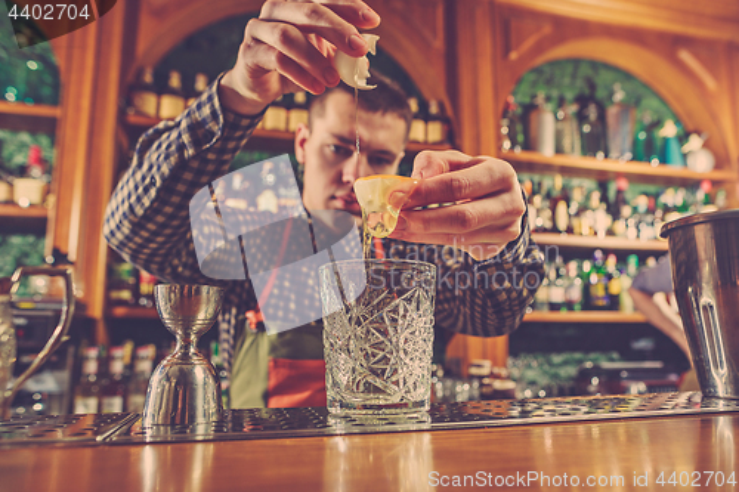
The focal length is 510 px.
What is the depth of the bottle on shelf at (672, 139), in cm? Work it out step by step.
Opposite edges: (668, 118), (679, 166)
Real size ~ 30.9 cm
Size in pixels = sqrt((679 - 668)**2 + (166 - 118)**2) = 49 px
Depth = focal length * real size / size in pixels = 510 * 30.9 / 49 = 321.6 cm
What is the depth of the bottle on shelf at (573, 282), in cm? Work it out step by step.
Opposite edges: (575, 260), (573, 310)
Real size ~ 28.8 cm
Size in pixels = sqrt((575 - 573)**2 + (310 - 260)**2) = 50 px
Depth = focal length * real size / size in pixels = 510 * 28.8 / 50 = 293.8 cm
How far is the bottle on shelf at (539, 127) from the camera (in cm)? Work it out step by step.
Opposite edges: (541, 91), (541, 153)
Real size ~ 36.2 cm
Size in pixels = 153 - 91 = 62 px
Depth = focal length * real size / size in pixels = 510 * 36.2 / 62 = 297.8 cm
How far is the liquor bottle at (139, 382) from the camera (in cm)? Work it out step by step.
Opposite edges: (147, 344), (133, 411)
Real size ~ 30.1 cm
Size in pixels = sqrt((147 - 133)**2 + (411 - 344)**2) = 68 px
Depth = focal length * real size / size in pixels = 510 * 30.1 / 68 = 225.8 cm
